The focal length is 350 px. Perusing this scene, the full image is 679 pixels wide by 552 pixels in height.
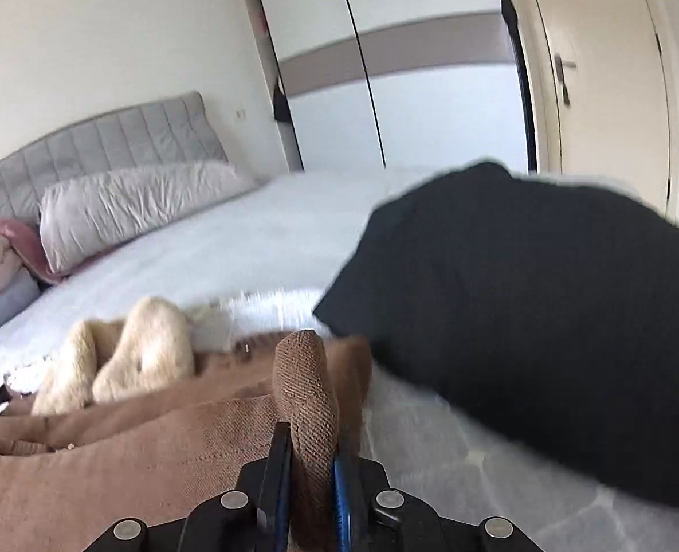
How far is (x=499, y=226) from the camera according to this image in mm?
295

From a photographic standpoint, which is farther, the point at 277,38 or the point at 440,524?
the point at 277,38

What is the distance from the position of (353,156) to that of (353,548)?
2.305 metres

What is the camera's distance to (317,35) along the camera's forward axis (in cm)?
189.0

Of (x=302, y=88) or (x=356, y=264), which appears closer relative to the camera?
(x=356, y=264)

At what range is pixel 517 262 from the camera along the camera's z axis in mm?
265

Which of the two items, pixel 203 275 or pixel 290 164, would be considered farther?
pixel 290 164

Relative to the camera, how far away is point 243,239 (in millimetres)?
816

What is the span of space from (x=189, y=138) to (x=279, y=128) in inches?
30.45

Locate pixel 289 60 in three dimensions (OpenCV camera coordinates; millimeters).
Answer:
(-309, -1511, 2111)

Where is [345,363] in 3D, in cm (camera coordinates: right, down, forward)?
(0.4, 6.3, 25.1)

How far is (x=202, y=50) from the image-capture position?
1.807 metres

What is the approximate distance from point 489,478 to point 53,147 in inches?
75.36

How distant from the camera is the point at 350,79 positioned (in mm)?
1940

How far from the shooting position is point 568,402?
0.622 feet

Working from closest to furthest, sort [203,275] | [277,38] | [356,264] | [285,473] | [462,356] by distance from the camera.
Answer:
[285,473] < [462,356] < [356,264] < [203,275] < [277,38]

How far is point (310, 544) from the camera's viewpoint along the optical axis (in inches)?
3.10

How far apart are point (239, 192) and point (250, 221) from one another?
19.12 inches

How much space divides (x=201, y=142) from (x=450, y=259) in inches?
75.61

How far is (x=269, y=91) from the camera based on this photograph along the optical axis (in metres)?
2.261

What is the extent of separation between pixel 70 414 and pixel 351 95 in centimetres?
216.5

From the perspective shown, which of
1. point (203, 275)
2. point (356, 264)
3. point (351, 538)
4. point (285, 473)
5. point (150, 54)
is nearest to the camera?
point (351, 538)

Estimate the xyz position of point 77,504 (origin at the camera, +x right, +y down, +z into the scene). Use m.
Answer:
(-0.171, 0.141, 0.146)
